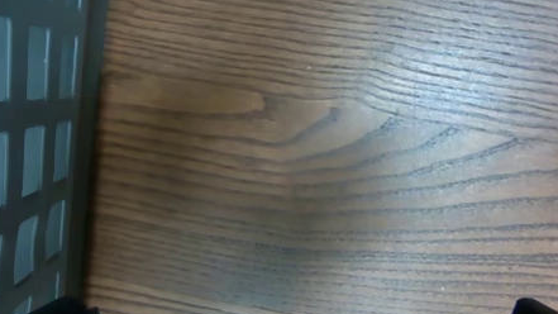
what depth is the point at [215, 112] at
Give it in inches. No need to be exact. 9 inches
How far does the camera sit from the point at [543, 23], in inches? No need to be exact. 8 inches
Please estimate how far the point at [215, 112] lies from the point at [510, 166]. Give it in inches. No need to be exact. 6 inches
